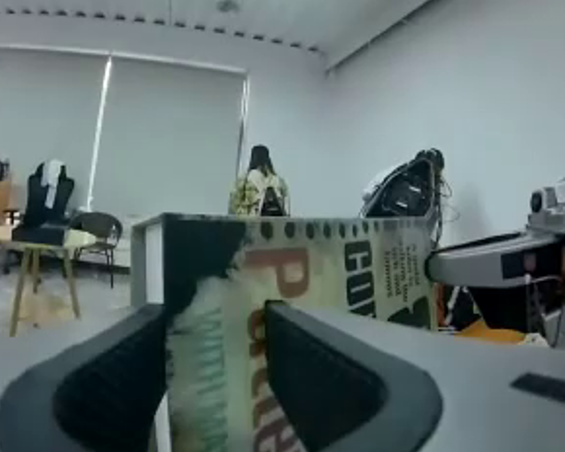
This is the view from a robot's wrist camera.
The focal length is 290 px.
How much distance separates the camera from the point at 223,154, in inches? Roughly 127.6 in
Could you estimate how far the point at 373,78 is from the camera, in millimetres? Roughly 2679 mm
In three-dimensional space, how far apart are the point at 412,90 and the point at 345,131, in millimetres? Roughly 974 mm
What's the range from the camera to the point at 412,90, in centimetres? Roughly 225.7 cm
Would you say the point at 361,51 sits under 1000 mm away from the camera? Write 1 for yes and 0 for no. 0
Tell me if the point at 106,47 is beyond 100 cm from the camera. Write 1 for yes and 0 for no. 1
